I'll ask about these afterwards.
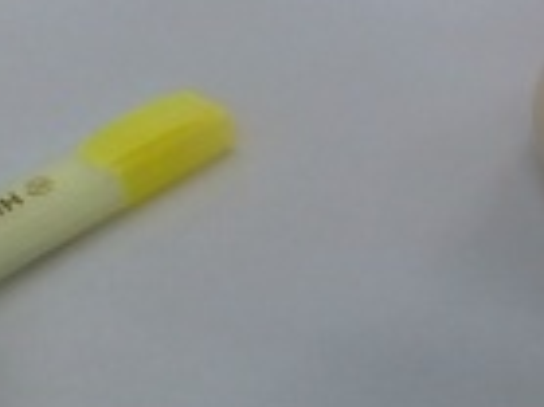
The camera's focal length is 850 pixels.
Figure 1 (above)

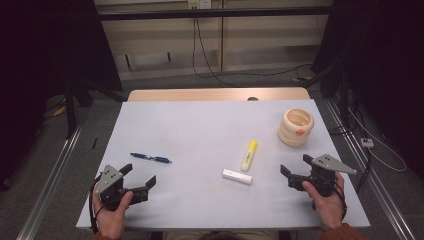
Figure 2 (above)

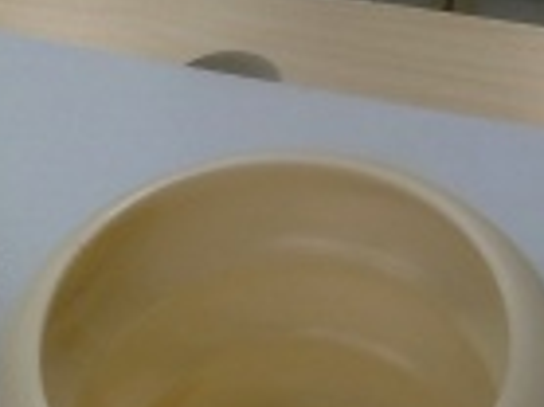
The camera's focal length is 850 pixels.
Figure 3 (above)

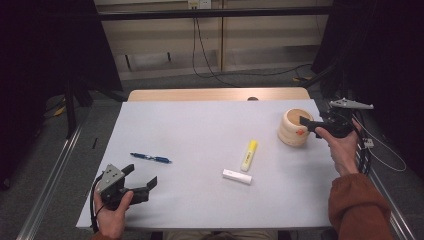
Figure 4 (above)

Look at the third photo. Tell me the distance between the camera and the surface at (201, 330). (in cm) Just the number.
19.6

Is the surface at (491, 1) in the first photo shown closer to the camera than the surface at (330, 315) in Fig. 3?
No

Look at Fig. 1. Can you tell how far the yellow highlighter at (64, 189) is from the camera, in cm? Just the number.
21.9

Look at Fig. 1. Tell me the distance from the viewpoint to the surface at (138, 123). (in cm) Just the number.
23.9

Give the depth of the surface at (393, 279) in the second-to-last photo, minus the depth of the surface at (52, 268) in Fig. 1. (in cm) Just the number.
-3.4

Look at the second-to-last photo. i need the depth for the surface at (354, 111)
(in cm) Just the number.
33.5

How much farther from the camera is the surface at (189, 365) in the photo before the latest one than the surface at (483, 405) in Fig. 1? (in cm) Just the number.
2.7

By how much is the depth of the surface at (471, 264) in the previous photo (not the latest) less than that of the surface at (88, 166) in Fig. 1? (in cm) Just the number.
6.9

